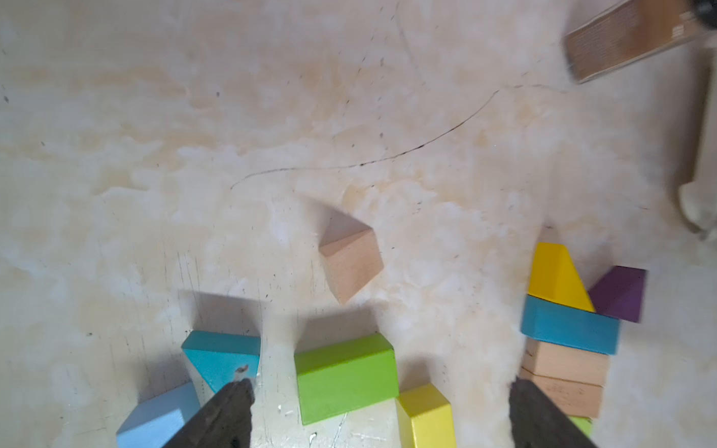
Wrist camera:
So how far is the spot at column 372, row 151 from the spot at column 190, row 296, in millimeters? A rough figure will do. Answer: 147 mm
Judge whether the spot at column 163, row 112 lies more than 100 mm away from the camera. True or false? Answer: true
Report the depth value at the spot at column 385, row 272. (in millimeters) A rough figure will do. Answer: 245 mm
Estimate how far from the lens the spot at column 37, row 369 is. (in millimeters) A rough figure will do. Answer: 195 mm
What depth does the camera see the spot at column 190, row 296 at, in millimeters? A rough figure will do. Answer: 213 mm
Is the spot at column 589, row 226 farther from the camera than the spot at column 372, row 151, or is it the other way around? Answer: the spot at column 589, row 226
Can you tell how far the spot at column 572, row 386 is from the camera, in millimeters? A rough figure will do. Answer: 272 mm
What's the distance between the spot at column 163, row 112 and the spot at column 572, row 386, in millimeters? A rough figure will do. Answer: 351 mm
